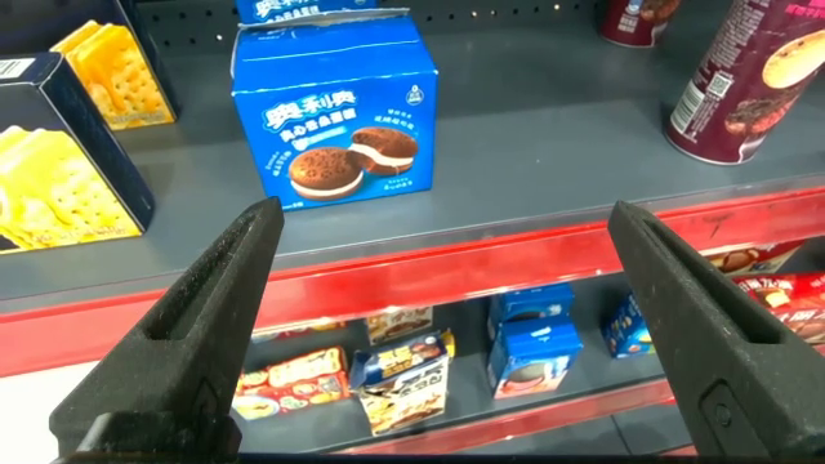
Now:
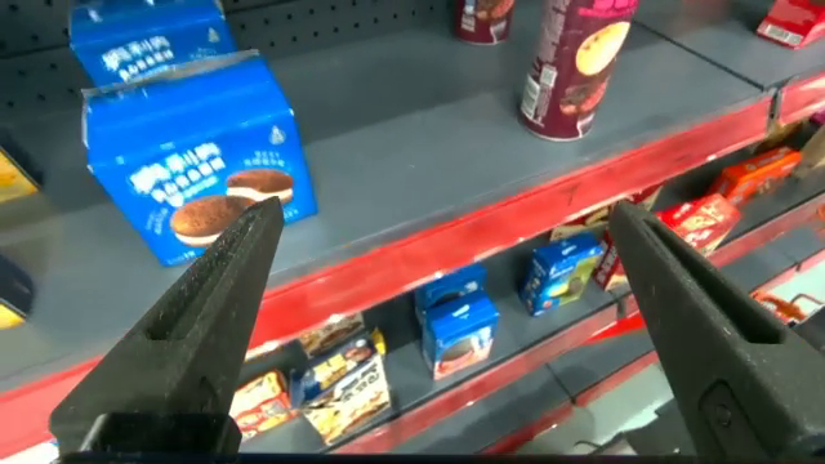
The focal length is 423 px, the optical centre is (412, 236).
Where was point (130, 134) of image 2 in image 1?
[275, 69]
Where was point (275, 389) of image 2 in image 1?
[335, 366]
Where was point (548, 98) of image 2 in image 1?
[712, 111]
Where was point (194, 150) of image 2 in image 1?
[331, 95]
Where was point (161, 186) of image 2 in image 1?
[291, 127]
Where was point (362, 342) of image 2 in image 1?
[432, 339]
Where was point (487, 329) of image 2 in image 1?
[566, 358]
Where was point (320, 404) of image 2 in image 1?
[378, 391]
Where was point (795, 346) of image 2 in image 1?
on the gripper
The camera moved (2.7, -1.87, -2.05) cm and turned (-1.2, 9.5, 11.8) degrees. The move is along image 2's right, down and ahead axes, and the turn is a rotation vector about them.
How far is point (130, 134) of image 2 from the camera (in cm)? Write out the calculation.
Match in image 1: (275, 69)
Lens distortion: small
Corrected for the turn = (275, 69) rotated by (1.2, -9.5, -11.8) degrees = (155, 87)
Shift in y = 87 - 134 = -47 px
Pixels from centre = 87 - 236 = -149 px
Depth = (focal length · move down - pixels from centre · move ahead) / shift = (423 · (-1.87) - (-149) · (-2.05)) / (-47) = (-791.01 - 305.45) / (-47) = -1096.46 / (-47) = 23.3 cm
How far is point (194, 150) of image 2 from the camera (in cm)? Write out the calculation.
Match in image 1: (331, 95)
Lens distortion: small
Corrected for the turn = (331, 95) rotated by (1.2, -9.5, -11.8) degrees = (224, 106)
Shift in y = 106 - 150 = -44 px
Pixels from centre = 106 - 236 = -130 px
Depth = (focal length · move down - pixels from centre · move ahead) / shift = (423 · (-1.87) - (-130) · (-2.05)) / (-44) = (-791.01 - 266.5) / (-44) = -1057.51 / (-44) = 24.0 cm
